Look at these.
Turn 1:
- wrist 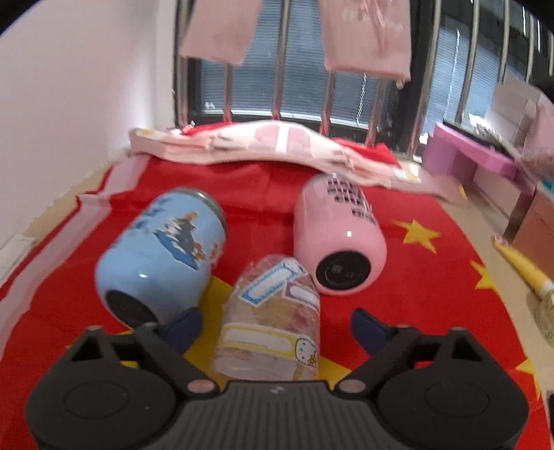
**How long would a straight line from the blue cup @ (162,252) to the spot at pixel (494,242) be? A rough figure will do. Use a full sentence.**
A straight line from the blue cup @ (162,252) to the spot at pixel (494,242) would be 20 inches long.

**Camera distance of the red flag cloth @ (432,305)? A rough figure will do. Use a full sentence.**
The red flag cloth @ (432,305) is at a depth of 9 inches.

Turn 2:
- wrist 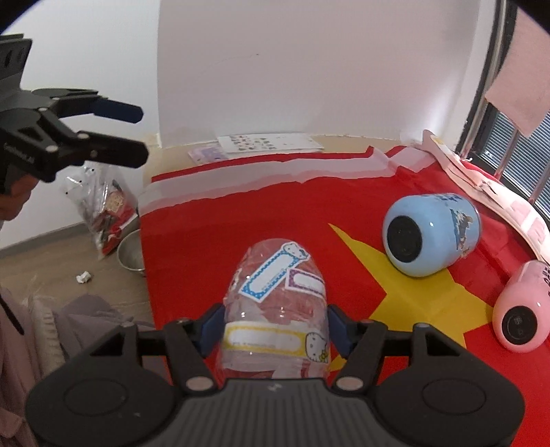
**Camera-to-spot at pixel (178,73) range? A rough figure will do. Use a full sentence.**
The spot at pixel (178,73) appears at a camera distance of 12 inches.

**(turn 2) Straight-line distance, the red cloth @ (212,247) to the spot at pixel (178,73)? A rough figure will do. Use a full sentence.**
Going straight from the red cloth @ (212,247) to the spot at pixel (178,73) covers 12 inches.

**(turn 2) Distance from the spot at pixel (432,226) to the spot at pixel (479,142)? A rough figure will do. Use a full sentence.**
The distance from the spot at pixel (479,142) to the spot at pixel (432,226) is 27 inches.

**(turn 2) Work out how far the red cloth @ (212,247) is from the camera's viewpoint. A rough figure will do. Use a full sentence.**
Seen from the camera, the red cloth @ (212,247) lies at a depth of 9 inches.

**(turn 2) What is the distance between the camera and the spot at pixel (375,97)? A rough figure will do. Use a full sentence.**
The depth of the spot at pixel (375,97) is 20 inches.

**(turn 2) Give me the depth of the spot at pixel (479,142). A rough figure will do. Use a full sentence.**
In camera coordinates, the spot at pixel (479,142) has a depth of 22 inches.

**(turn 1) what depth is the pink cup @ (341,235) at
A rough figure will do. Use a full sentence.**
The photo places the pink cup @ (341,235) at a depth of 8 inches.

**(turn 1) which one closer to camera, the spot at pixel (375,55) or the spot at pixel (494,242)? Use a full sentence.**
Checking the spot at pixel (375,55) against the spot at pixel (494,242), the one with less depth is the spot at pixel (494,242).

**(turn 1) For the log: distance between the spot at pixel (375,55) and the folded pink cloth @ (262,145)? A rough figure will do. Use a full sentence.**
The estimated distance from the folded pink cloth @ (262,145) to the spot at pixel (375,55) is 13 inches.

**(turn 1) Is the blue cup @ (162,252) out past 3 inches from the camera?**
yes

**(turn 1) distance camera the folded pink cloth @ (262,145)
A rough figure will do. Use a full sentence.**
The camera sees the folded pink cloth @ (262,145) at a depth of 19 inches.

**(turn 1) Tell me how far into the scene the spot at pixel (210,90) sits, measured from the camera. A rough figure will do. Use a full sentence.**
The estimated depth of the spot at pixel (210,90) from the camera is 25 inches.

